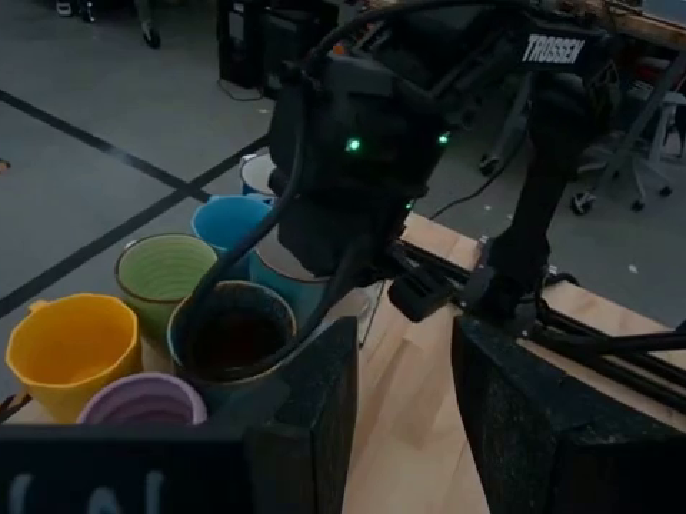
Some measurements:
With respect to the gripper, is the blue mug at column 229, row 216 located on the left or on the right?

left

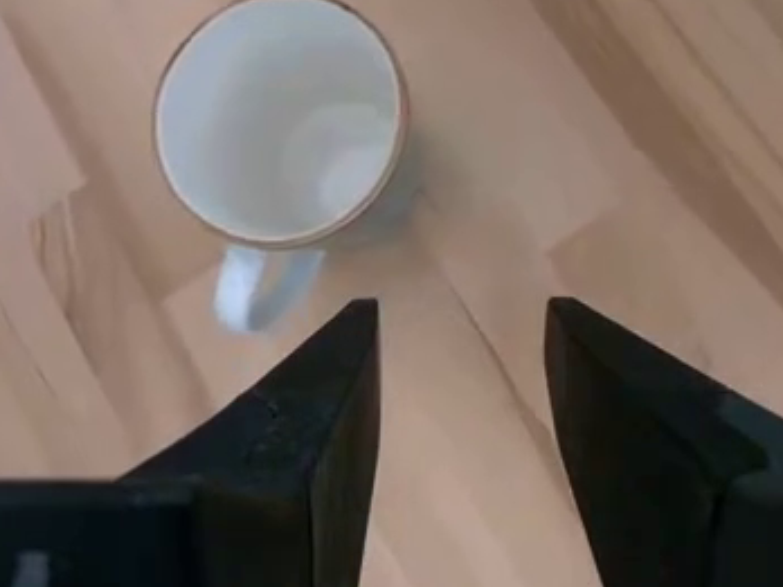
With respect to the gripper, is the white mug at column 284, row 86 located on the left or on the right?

left

